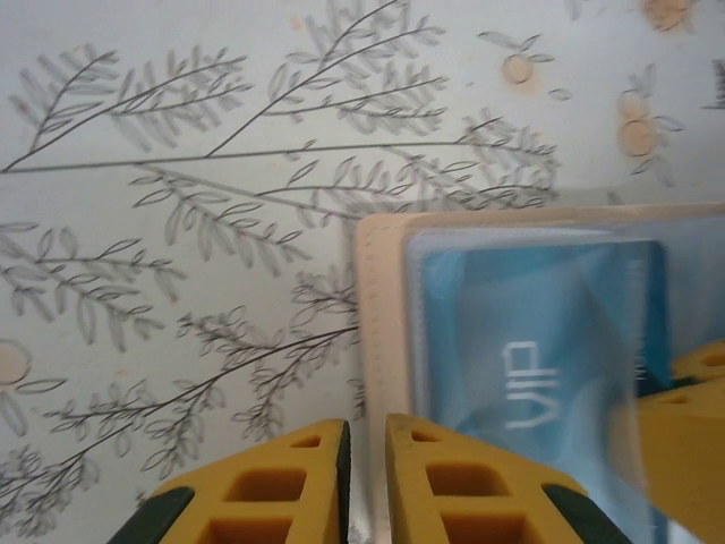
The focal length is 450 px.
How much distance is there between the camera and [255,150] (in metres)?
0.10

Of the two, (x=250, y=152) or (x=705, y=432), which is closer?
(x=705, y=432)

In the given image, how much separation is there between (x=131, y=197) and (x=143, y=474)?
2.39 inches

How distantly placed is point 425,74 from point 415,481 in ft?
0.32

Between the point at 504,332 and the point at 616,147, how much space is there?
6.9 cm

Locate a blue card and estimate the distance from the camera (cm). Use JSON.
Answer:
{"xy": [532, 341], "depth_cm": 10.9}

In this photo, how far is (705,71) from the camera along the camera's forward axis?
0.14 meters

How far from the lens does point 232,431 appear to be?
0.333ft

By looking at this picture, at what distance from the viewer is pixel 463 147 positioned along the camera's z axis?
0.12 meters

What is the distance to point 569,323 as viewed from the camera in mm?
112

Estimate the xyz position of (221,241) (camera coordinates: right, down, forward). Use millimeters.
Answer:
(-31, -7, 102)

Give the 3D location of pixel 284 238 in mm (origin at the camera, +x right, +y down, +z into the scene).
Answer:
(-17, -8, 105)

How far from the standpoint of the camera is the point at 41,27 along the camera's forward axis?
9.4cm

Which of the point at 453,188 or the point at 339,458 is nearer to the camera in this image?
the point at 339,458

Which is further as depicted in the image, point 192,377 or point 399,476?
point 192,377

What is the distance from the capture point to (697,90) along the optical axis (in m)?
0.14

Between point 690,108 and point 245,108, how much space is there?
0.13 metres

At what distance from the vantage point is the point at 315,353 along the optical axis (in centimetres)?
10.6
